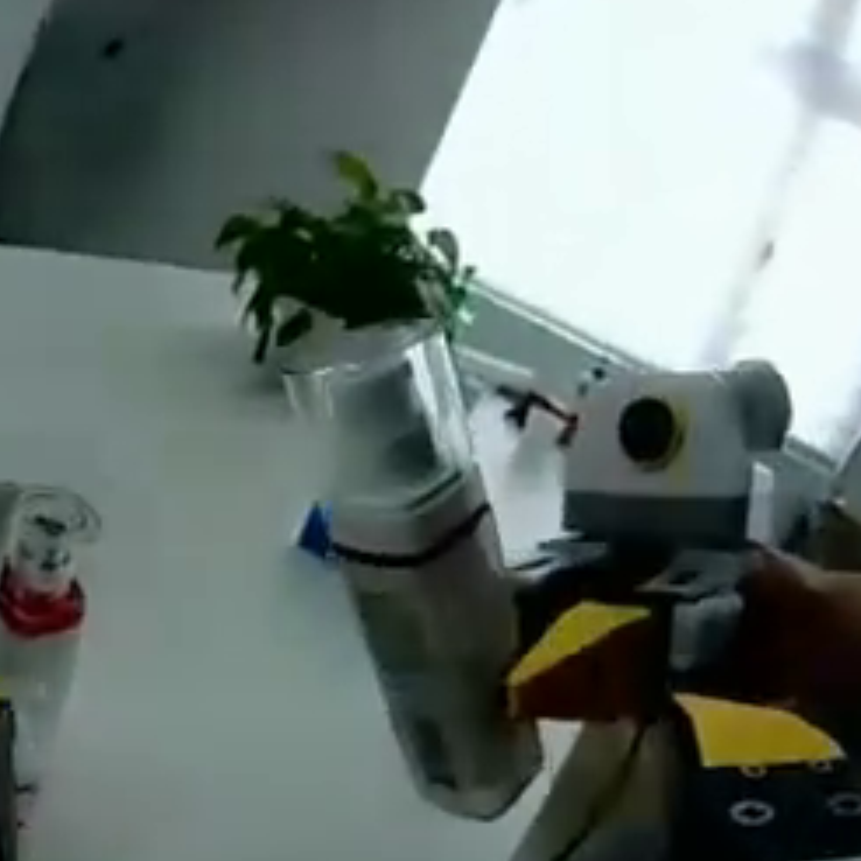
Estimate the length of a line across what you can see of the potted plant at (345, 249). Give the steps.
Physical span ~ 38.0 cm
Edge pixels: (232, 266), (453, 234)
Apparent span = sqrt((453 - 232)**2 + (266 - 234)**2) = 223 px
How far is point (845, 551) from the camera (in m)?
1.765
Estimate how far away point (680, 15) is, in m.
2.216
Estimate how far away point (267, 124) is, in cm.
293.5
